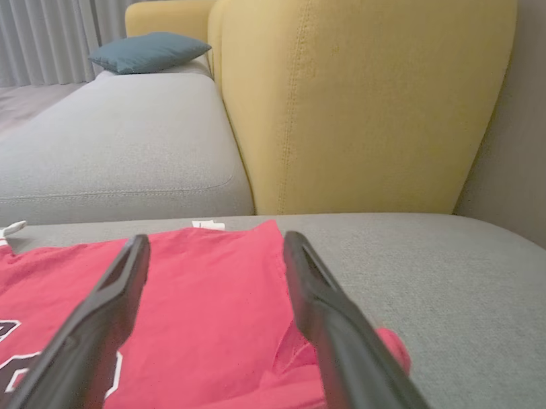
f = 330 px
[request] Report the depth value at the spot at pixel x=89, y=366. Reply in plain English.
[reply] About 6.2 cm from the camera.
[request] Find the real distance, not the image one, between the spot at pixel x=24, y=95 and the spot at pixel x=276, y=271. Reply in plain English.
[reply] Around 343.2 cm.
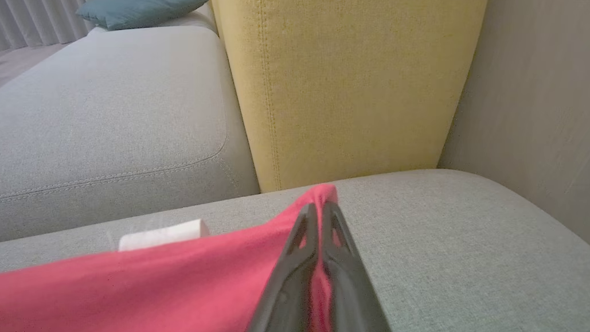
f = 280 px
[request] Report the depth value at the spot at pixel x=464, y=194. Reply in plain English.
[reply] About 29.1 cm from the camera.
[request] Find the real distance, not the image one, between the spot at pixel x=506, y=175 and the spot at pixel x=571, y=180. Reply in plain English.
[reply] Around 8.1 cm.
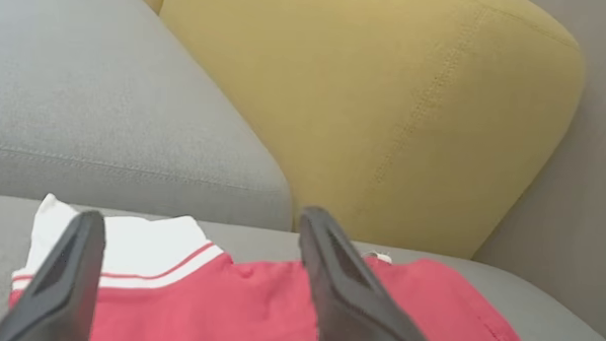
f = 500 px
[request] Report the depth value at the spot at pixel x=367, y=99. Reply in plain English.
[reply] About 70.6 cm from the camera.
[request] Find the real distance, not the image one, between the spot at pixel x=272, y=196 and the spot at pixel x=542, y=74. Reply in plain English.
[reply] Around 38.1 cm.
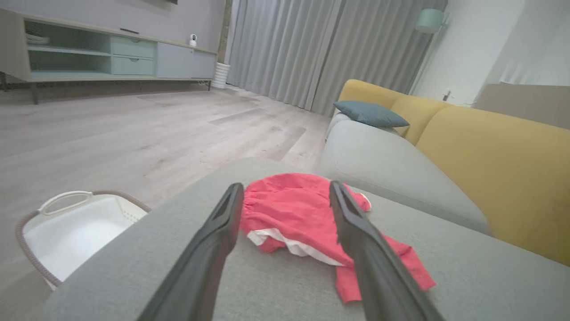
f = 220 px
[request] Report the depth value at the spot at pixel x=91, y=162. Reply in plain English.
[reply] About 97.6 cm from the camera.
[request] Find the real distance, not the image one, between the spot at pixel x=144, y=37 and the spot at pixel x=91, y=162. Reply in plain English.
[reply] Around 140.2 cm.
